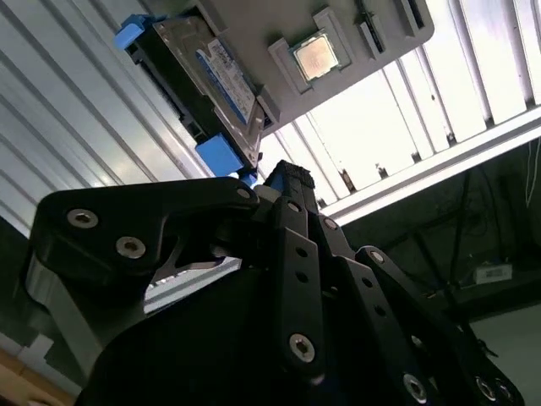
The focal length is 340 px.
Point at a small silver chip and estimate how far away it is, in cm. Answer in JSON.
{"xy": [314, 55], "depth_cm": 30.6}
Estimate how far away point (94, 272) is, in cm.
6.9
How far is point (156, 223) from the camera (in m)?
0.085
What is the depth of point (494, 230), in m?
1.395
